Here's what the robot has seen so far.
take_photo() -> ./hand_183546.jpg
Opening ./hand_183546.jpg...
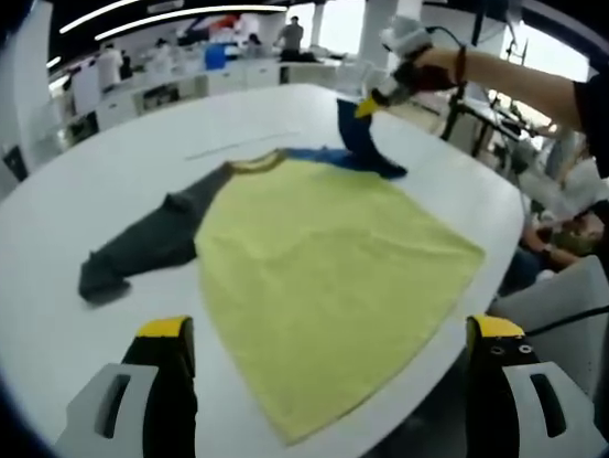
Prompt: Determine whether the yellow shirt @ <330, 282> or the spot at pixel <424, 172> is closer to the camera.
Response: The yellow shirt @ <330, 282> is closer to the camera.

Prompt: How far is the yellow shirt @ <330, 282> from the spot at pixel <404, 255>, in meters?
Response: It comes to 0.111 m.

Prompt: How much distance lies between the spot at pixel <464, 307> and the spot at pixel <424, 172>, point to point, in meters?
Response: Looks like 0.331 m.

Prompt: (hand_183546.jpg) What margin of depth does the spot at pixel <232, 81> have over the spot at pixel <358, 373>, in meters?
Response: I'd say 1.697 m.

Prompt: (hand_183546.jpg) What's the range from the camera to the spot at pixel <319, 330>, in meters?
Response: Roughly 0.221 m from the viewpoint.

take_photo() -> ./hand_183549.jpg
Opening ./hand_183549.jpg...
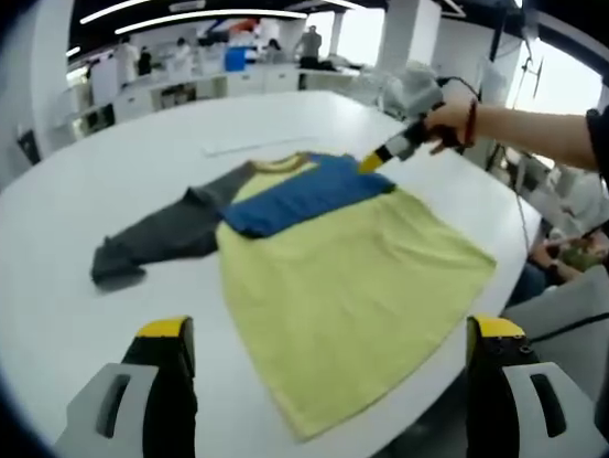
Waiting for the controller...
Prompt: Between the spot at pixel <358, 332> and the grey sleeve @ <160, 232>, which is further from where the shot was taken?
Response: The grey sleeve @ <160, 232> lies farther out.

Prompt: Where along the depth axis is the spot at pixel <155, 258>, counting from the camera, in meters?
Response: It's about 0.265 m away.

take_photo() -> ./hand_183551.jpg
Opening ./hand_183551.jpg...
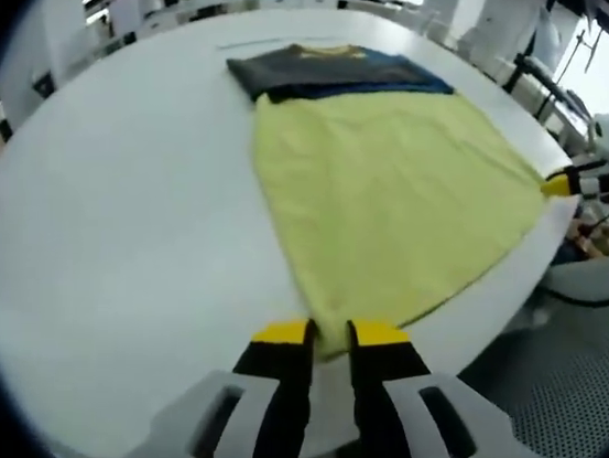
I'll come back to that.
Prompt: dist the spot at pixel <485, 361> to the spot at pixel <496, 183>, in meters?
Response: Around 0.187 m, point to point.

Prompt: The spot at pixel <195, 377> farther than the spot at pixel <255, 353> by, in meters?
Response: Roughly 0.022 m farther from the camera.

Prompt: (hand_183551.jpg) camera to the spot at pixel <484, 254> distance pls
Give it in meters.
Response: The depth is 0.145 m.

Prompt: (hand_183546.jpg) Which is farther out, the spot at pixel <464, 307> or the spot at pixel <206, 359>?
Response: The spot at pixel <464, 307>.

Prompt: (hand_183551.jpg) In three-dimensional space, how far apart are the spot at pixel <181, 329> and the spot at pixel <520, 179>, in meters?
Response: Roughly 0.376 m.

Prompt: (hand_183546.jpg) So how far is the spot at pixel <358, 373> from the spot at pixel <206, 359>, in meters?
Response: 0.148 m or so.

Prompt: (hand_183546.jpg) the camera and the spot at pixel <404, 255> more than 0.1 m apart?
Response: yes

